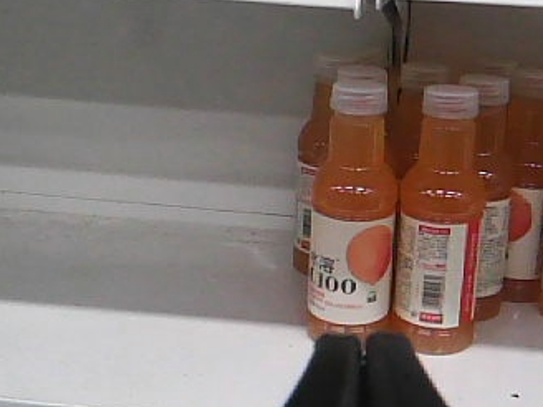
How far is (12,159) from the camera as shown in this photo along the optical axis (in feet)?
2.91

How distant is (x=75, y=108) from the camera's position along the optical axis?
0.86 meters

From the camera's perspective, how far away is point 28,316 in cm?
66.5

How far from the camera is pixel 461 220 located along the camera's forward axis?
1.874ft

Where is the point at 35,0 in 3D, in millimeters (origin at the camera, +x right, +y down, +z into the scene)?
(-227, -197, 826)

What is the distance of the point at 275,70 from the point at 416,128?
21.1 cm

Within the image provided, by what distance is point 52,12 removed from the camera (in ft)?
2.71

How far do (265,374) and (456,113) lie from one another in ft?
0.74

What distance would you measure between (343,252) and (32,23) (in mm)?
433

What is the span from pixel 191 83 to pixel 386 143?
26.2 centimetres

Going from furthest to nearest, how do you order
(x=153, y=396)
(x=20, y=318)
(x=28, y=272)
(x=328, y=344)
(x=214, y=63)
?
(x=214, y=63) → (x=28, y=272) → (x=20, y=318) → (x=153, y=396) → (x=328, y=344)

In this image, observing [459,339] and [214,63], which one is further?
[214,63]

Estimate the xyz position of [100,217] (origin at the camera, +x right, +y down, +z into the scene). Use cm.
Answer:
(-17.6, 1.4, 87.4)

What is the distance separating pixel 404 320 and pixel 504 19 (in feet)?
1.02

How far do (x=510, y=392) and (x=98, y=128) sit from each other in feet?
1.64

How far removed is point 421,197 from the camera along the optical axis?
1.895 ft

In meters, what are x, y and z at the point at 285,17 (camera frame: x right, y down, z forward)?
(0.013, -0.177, 0.779)

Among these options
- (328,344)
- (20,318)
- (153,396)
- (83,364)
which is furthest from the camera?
(20,318)

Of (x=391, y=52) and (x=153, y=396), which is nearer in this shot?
(x=153, y=396)

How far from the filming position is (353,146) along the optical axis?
57.5cm

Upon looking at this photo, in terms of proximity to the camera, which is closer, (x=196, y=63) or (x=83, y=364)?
(x=83, y=364)

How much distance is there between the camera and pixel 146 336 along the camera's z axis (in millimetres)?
634

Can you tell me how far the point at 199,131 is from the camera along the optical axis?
83.7 cm
